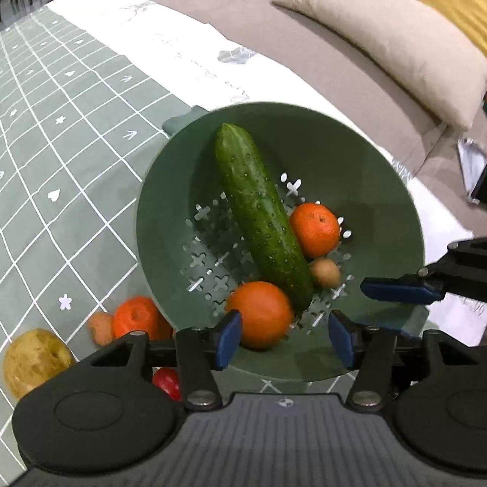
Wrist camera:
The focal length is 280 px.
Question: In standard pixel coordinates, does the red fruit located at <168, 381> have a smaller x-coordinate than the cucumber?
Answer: yes

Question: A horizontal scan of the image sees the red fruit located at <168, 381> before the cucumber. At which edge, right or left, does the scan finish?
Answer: right

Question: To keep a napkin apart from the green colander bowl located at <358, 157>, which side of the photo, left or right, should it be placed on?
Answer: left

